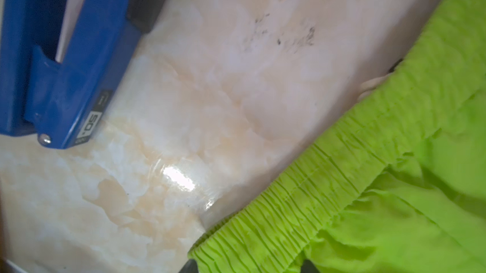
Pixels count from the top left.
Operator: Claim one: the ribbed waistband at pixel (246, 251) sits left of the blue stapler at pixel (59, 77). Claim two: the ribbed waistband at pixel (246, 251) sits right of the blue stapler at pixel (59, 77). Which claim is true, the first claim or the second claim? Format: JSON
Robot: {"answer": "the second claim"}
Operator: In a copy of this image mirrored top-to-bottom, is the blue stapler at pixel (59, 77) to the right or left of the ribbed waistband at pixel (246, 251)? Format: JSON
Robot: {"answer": "left"}
